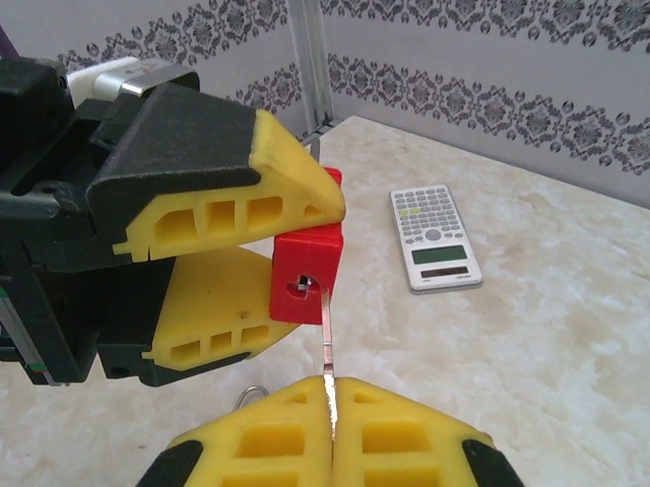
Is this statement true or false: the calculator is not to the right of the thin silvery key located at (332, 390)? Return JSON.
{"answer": "false"}

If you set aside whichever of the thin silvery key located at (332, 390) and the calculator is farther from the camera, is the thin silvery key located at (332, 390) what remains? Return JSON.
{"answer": "yes"}

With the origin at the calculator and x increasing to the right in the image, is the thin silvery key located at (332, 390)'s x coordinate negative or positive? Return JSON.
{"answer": "negative"}

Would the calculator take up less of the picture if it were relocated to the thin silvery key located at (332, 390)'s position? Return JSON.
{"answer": "no"}

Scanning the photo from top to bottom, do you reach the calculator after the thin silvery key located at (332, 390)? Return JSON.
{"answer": "no"}

